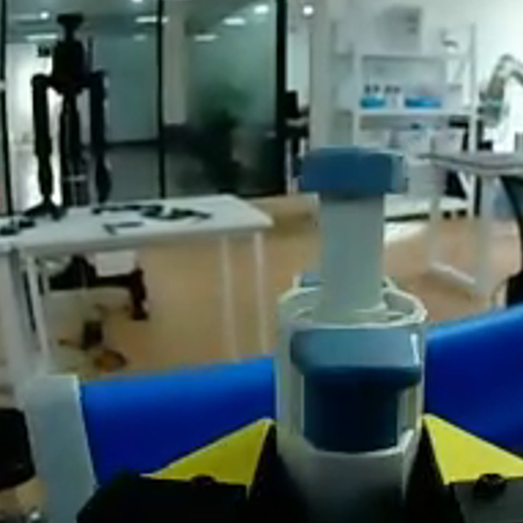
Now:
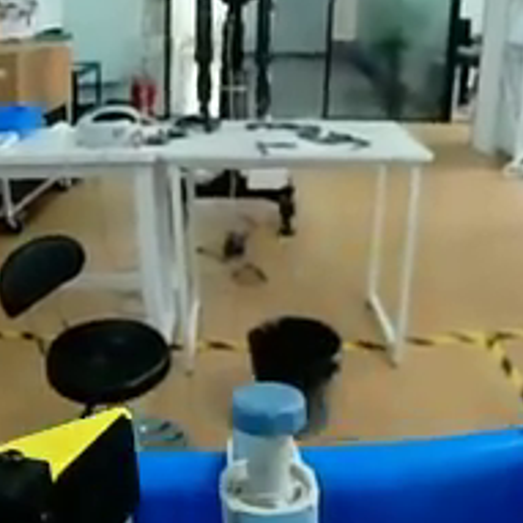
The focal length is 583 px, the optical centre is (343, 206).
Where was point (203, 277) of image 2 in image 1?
[67, 367]
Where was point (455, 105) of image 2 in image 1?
[289, 177]
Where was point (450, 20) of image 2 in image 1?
[277, 94]
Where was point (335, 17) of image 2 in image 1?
[165, 102]
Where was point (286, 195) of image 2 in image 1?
[135, 279]
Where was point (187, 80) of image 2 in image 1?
[27, 175]
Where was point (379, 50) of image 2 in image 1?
[210, 131]
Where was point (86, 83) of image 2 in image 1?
out of view
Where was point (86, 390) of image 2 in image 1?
out of view
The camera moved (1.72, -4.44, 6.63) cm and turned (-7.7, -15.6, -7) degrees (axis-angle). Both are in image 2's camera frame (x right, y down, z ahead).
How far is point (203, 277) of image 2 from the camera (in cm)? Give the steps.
Same point in image 1: (67, 367)
Lens distortion: too large to triangulate
Depth ≈ 251.0 cm
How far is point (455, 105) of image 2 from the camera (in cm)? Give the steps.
Same point in image 1: (289, 177)
Lens distortion: small
Corrected for the turn = (289, 177) rotated by (7.7, 15.6, 7) degrees = (458, 100)
Parallax in y = 100 − 105 = -5 px, too small to triangulate
Depth ≈ 590.1 cm
